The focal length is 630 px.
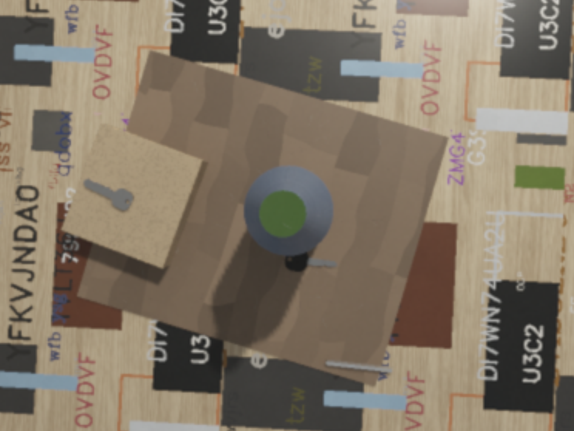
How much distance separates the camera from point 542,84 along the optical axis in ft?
1.96

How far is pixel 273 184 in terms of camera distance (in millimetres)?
444

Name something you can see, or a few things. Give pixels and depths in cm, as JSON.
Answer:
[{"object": "box", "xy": [153, 192], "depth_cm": 59.0}, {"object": "key", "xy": [303, 261], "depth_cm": 61.3}, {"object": "bottle", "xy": [287, 210], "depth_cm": 40.6}]

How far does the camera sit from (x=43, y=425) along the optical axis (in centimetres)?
64.0

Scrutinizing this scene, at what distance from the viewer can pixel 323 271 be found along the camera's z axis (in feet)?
2.02

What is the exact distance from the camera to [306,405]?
0.62 m

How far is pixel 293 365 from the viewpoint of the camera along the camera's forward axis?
24.50 inches

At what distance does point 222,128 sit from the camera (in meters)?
0.62

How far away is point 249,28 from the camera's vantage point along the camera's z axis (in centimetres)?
61.2
